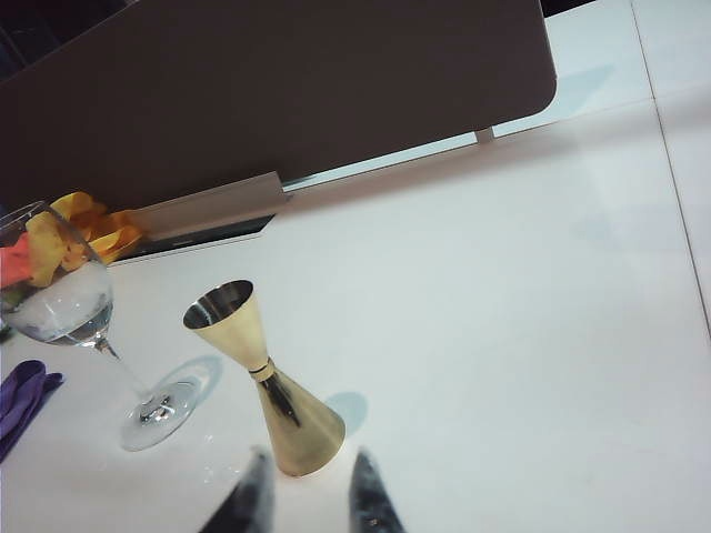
fingertip distance (the jigger): 227 mm
